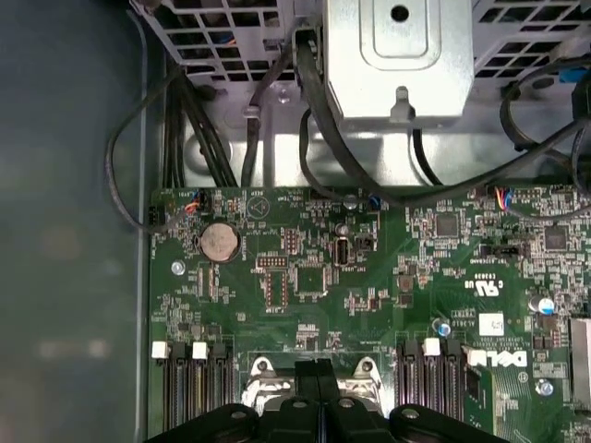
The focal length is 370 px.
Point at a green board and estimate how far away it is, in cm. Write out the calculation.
Pixel: (302, 291)
Opposite edges: (149, 311), (570, 318)
Size in the image = √((570 - 149)² + (318 - 311)²) = 421 px
Real size ≈ 22.6 cm
Depth = focal length × real size / size in the image = 370 × 22.6 / 421 = 19.9 cm
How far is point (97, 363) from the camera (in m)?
0.15
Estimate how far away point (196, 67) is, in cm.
19.5
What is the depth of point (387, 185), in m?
0.21
